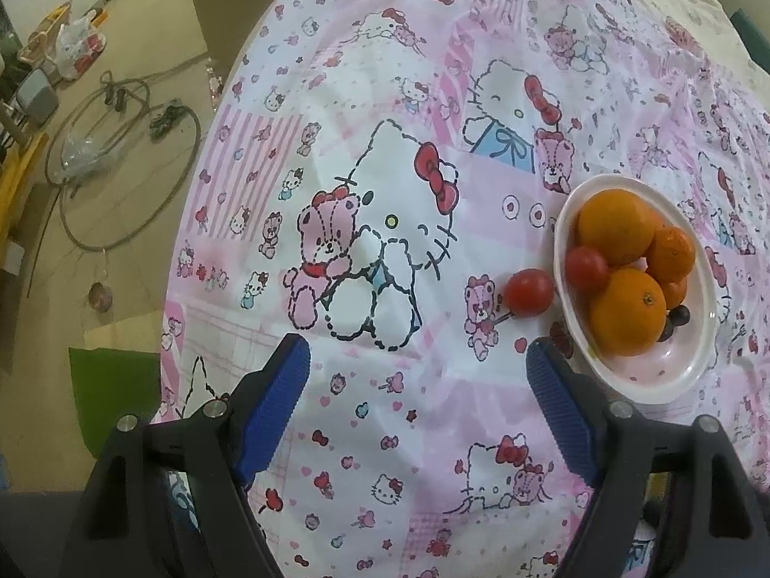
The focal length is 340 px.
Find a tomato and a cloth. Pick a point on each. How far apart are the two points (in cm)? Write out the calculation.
Tomato: at (529, 292), depth ≈ 19.8 cm
Cloth: at (349, 213), depth ≈ 18.7 cm
Gap in the image plane ≈ 11.6 cm
Depth gap = 19.8 - 18.7 = 1.1 cm
Straight-line distance = √(gap in the image plane² + depth gap²) = √(11.6² + 1.1²) = 11.7 cm
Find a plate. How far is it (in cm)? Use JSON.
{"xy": [656, 375], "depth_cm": 20.9}
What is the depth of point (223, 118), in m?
0.214
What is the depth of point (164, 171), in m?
0.696
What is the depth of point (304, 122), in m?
0.223
